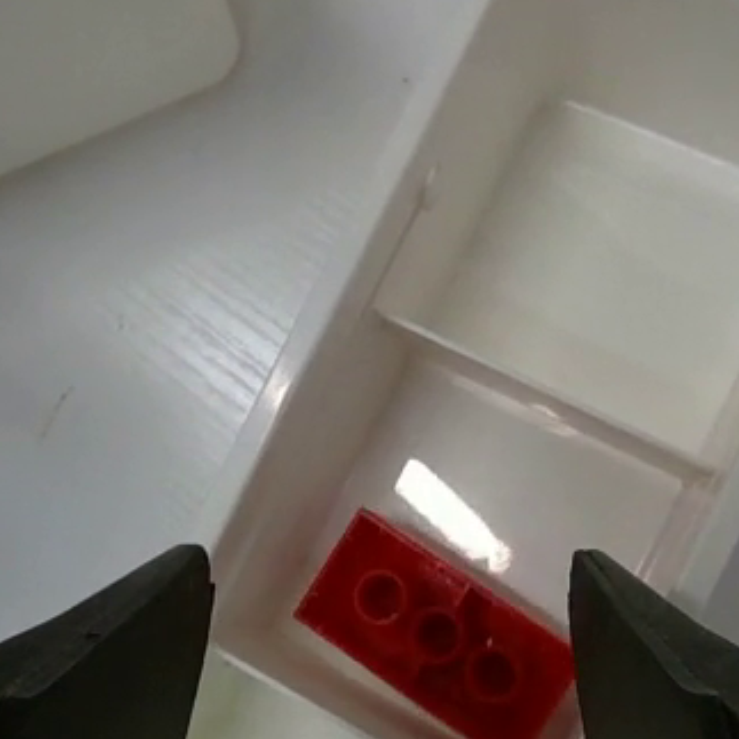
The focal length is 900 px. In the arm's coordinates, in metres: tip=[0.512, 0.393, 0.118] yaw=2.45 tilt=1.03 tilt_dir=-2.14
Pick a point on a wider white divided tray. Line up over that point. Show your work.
Wider white divided tray: pixel (561, 351)
Going straight down, the gripper lands at: (450, 575)
Error right in the picture ≈ 0.026 m
Error up in the picture ≈ 0.059 m
Picture right, in the arm's axes = (cos(yaw), sin(yaw)) = (cos(2.45), sin(2.45)) = (-0.770, 0.638)
Picture up, in the arm's axes = (-sin(yaw), cos(yaw)) = (-0.638, -0.770)
Move = error right * picture right + error up * picture up = 0.026 * (-0.770, 0.638) + 0.059 * (-0.638, -0.770) = (-0.058, -0.029) m
New position = tip + move = (0.512, 0.393) + (-0.058, -0.029) = (0.454, 0.364) m
Distance to move = sqrt((-0.058)^2 + (-0.029)^2) = 0.065 m
Lined up before the move (within 0.02 m)? 0.065 >= 0.02, so no
